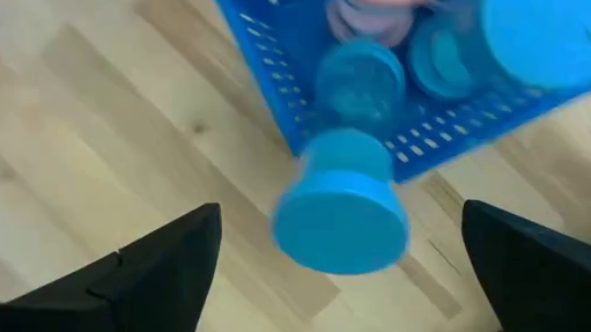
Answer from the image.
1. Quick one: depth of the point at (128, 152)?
222 millimetres
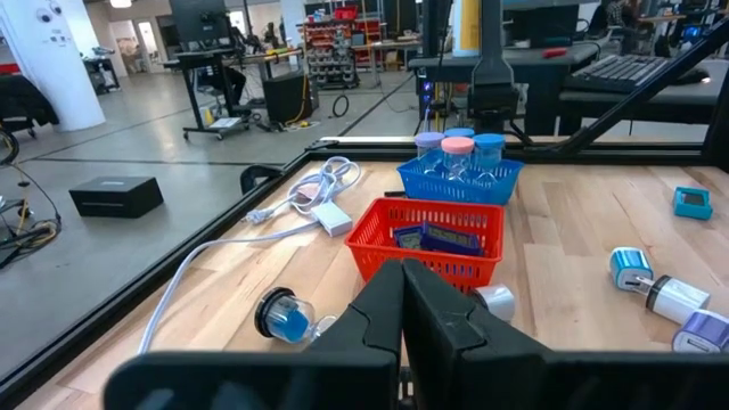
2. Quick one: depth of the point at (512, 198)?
559 millimetres
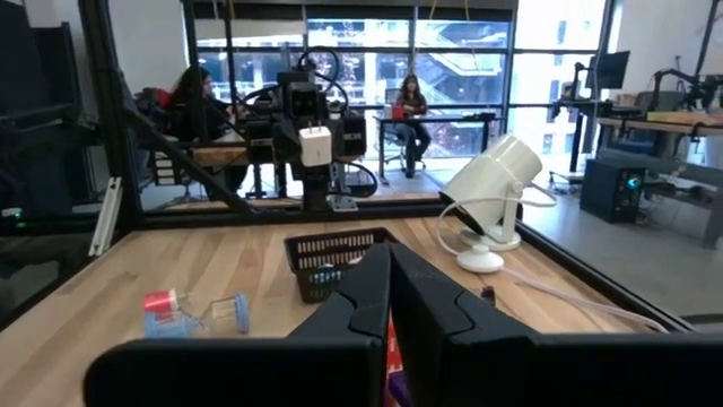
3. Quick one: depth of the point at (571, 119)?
3990 millimetres
